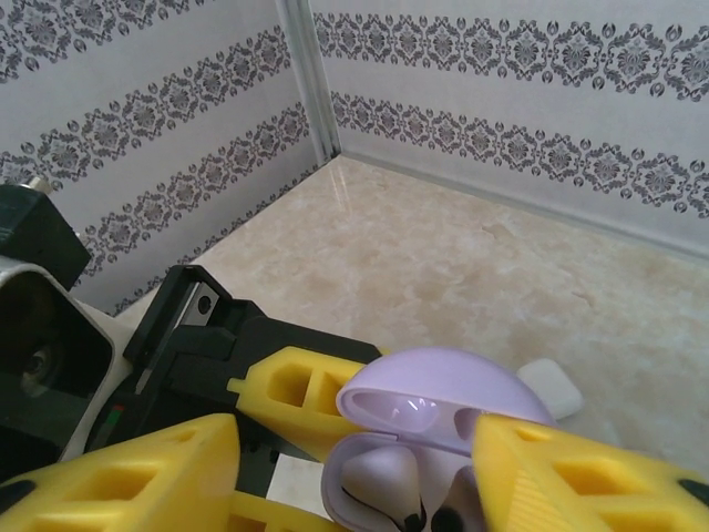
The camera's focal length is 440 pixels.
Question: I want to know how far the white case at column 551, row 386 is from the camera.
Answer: Approx. 41.2 centimeters.

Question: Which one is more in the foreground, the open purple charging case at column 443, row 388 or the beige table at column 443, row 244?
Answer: The open purple charging case.

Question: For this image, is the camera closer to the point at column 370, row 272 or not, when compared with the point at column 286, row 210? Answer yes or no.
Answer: Yes.

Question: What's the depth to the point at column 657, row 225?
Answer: Approx. 54.7 centimeters.

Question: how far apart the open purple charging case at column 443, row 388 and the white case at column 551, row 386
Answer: Approx. 37.7 centimeters.

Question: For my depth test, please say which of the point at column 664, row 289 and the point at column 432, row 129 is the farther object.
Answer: The point at column 432, row 129.

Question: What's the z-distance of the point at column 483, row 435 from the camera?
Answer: Approx. 8.7 centimeters.

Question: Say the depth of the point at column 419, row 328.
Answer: Approx. 51.3 centimeters.

